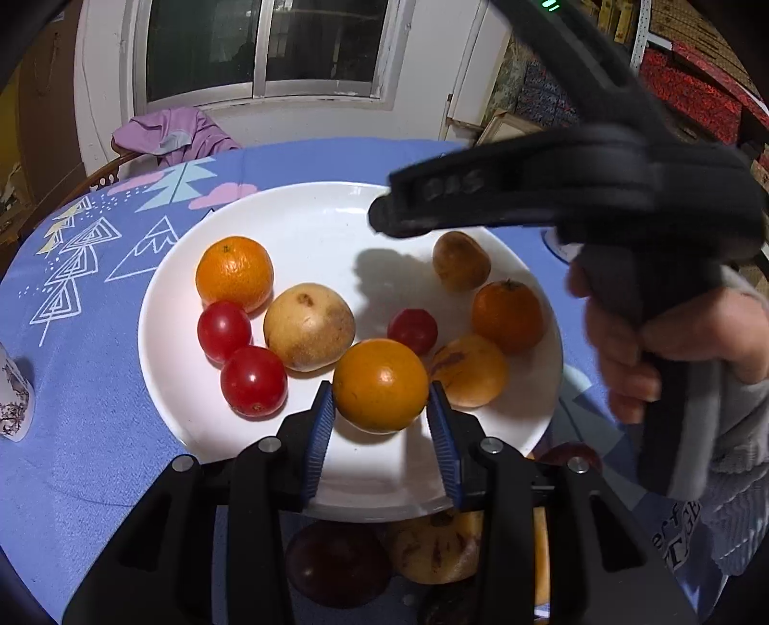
* **the white plate @ column 164, row 385 depth value:** 4.0 inches
* **d(the white plate @ column 164, row 385, the orange fruit @ column 380, row 385):** 3.7 inches
* **true width of the orange fruit @ column 380, row 385:** 1.4 inches
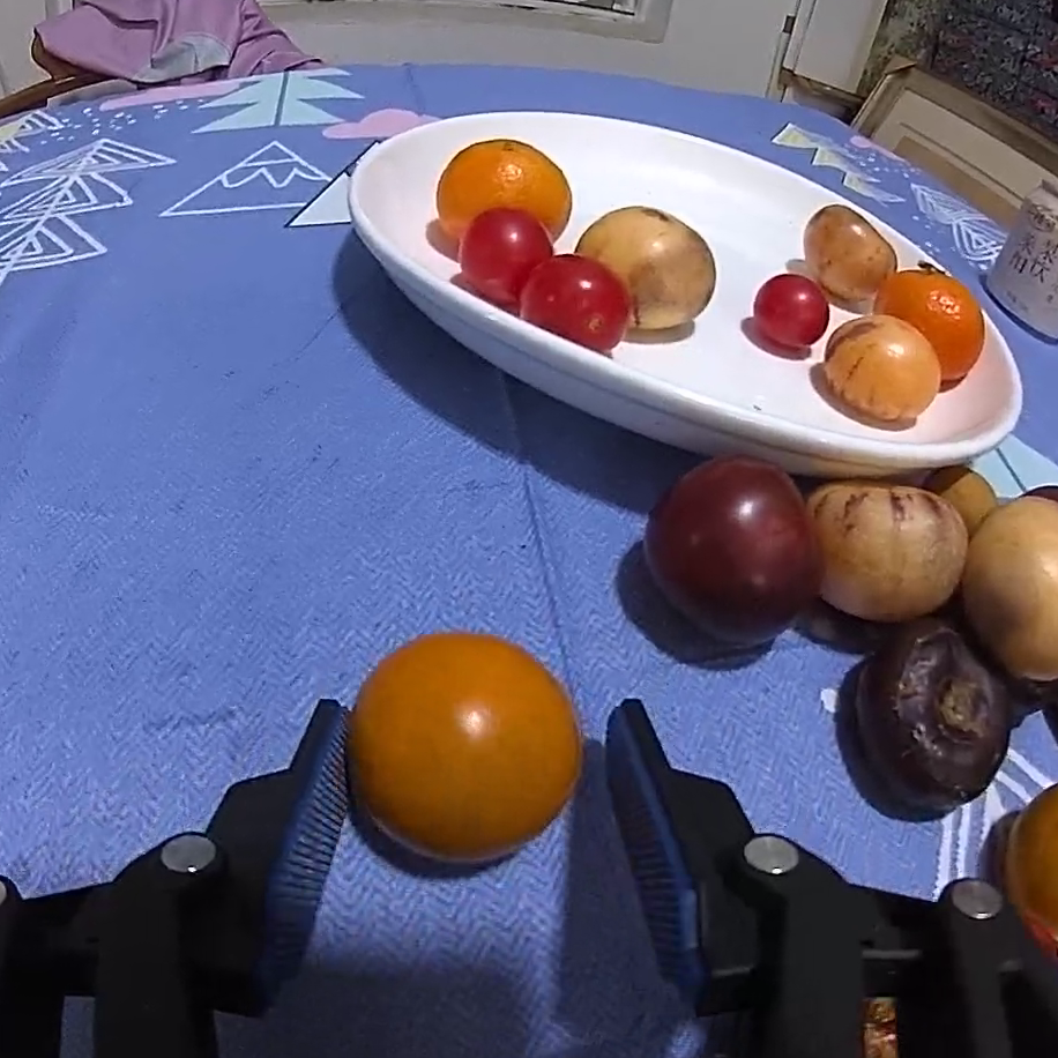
* **the orange tomato @ column 463, row 740 depth value:** 3.9 inches
* **d(the blue-clothed desk @ column 28, row 594, the white oval dish @ column 721, row 415):** 6.3 inches
* **true width of the orange tomato @ column 463, row 740:** 1.4 inches
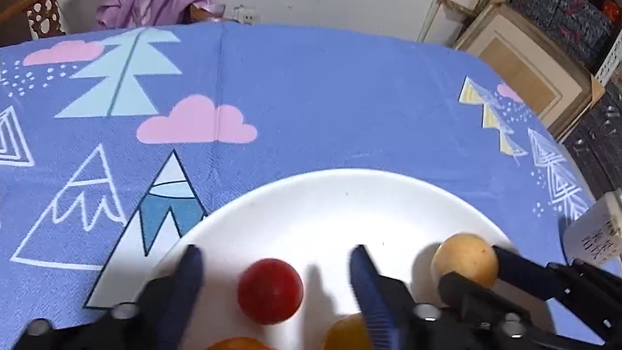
* **the red tomato @ column 269, row 291 depth value:** 4.8 inches
* **d(the white plate @ column 331, row 206, the red tomato @ column 269, row 291):** 2.4 inches
* **true width of the red tomato @ column 269, row 291:** 1.1 inches
